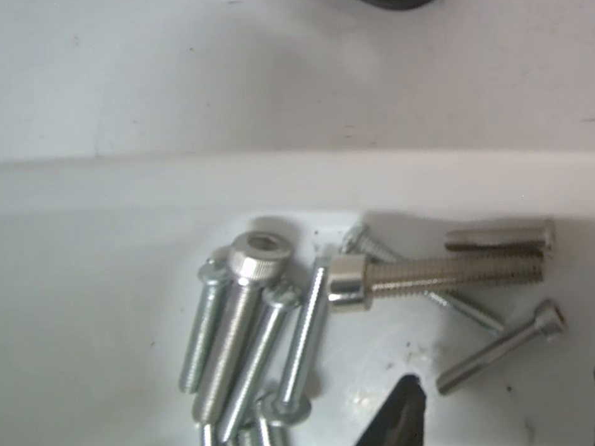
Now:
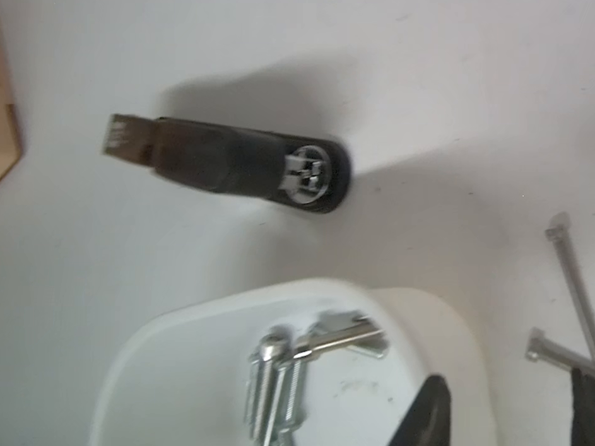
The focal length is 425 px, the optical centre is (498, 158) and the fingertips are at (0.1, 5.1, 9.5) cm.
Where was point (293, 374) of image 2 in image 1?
[300, 320]
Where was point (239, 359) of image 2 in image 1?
[178, 269]
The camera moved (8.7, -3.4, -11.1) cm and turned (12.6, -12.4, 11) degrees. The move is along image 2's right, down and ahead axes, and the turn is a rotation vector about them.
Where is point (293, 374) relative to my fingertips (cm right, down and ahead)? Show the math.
In image 1: (300, 320)
Lens distortion: small
With the camera's turn undone = (300, 320) rotated by (-12.6, 12.4, -11) degrees = (430, 452)
Shift in x = 430 - 293 = 137 px
Pixels from centre = 430 - 498 = -68 px
Depth = (focal length · move right - pixels from centre · move ahead) / shift = (425 · 8.7 - (-68) · (-11.1)) / 137 = (3697.5 - 754.8) / 137 = 2942.7 / 137 = 21.5 cm
Right of the camera ≈ -10.4 cm
Down from the camera ≈ 10.2 cm
Offset = (right, down, depth) - fingertips = (-10.4, 10.2, 21.5) - (0.1, 5.1, 9.5) = (-10.5, 5.1, 12.0) cm
If I closed now, would that point be between the fingertips? no
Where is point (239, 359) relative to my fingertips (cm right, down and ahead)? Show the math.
In image 1: (178, 269)
Lens distortion: small
With the camera's turn undone = (178, 269) rotated by (-12.6, 12.4, -11) degrees = (315, 406)
Shift in x = 315 - 239 = 76 px
Pixels from centre = 315 - 498 = -183 px
Depth = (focal length · move right - pixels from centre · move ahead) / shift = (425 · 8.7 - (-183) · (-11.1)) / 76 = (3697.5 - 2031.3) / 76 = 1666.2 / 76 = 21.9 cm
Right of the camera ≈ -13.3 cm
Down from the camera ≈ 9.7 cm
Offset = (right, down, depth) - fingertips = (-13.3, 9.7, 21.9) - (0.1, 5.1, 9.5) = (-13.4, 4.6, 12.4) cm
If I closed now, would that point be between the fingertips? no
